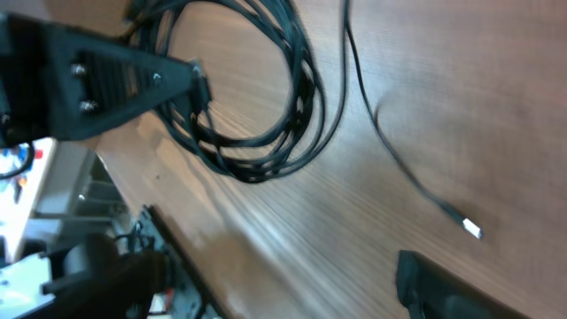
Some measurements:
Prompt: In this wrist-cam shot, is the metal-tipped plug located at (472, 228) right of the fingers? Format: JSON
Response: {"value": true}

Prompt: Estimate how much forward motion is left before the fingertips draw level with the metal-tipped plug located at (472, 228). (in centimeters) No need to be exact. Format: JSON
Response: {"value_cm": 11}

